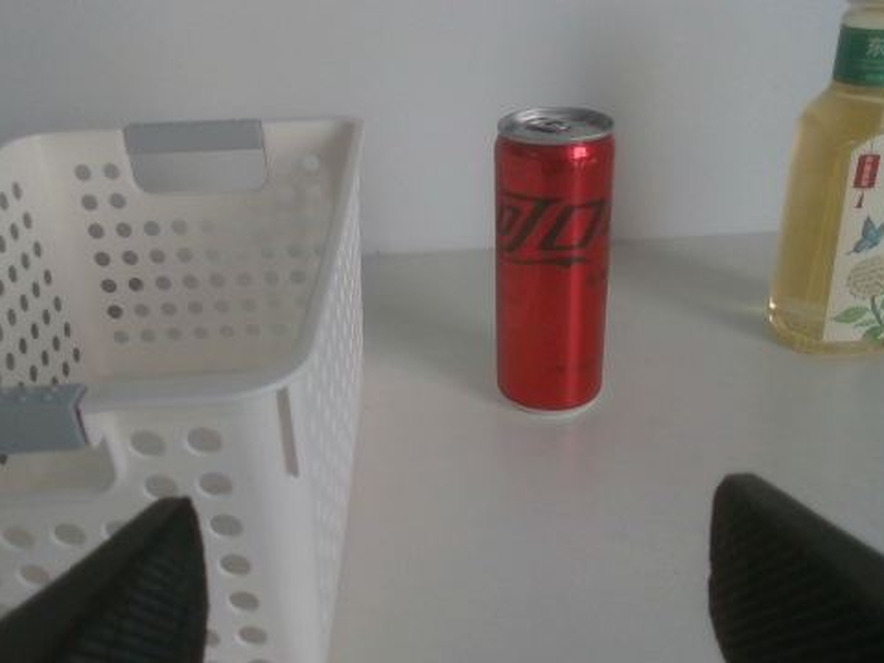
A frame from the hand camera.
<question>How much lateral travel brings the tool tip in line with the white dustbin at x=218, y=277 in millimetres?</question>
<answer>Left: 130 mm.</answer>
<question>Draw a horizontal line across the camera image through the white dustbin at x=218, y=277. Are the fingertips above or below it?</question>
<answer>Below.</answer>
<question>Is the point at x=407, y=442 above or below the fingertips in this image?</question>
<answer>Above.</answer>
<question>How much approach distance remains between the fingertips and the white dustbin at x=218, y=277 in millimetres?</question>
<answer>About 355 mm.</answer>
